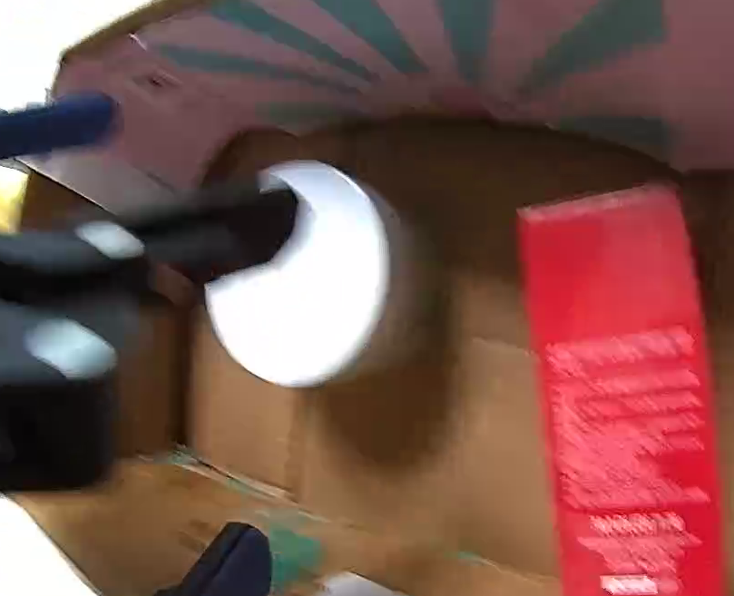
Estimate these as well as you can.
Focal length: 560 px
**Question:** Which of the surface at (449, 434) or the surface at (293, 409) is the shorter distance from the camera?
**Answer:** the surface at (449, 434)

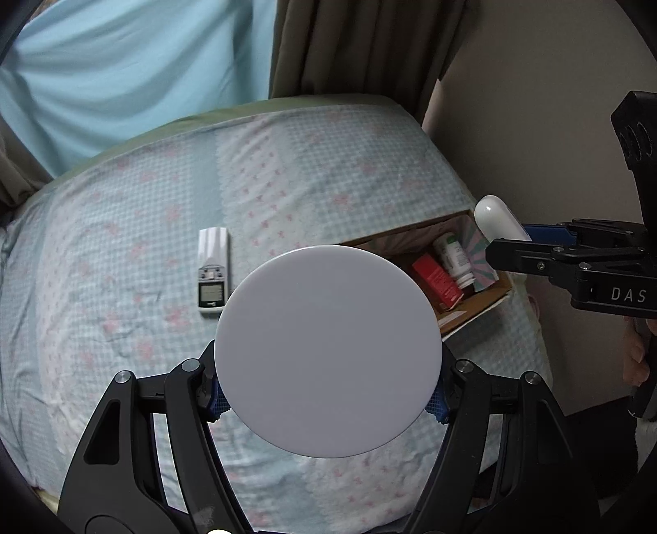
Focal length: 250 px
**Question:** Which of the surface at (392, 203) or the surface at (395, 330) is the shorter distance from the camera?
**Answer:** the surface at (395, 330)

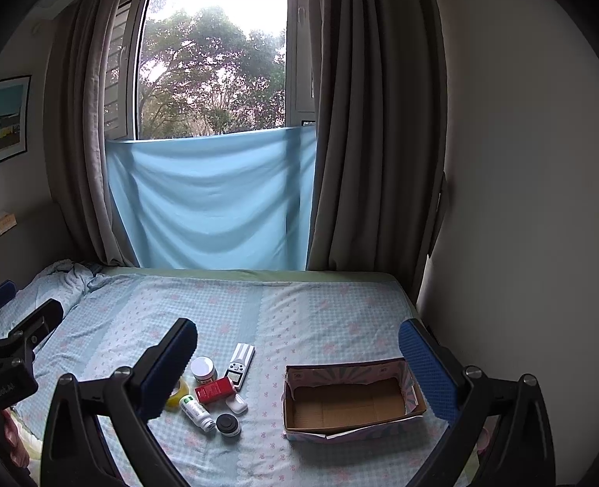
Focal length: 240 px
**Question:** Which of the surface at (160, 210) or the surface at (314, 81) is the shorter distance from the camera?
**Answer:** the surface at (314, 81)

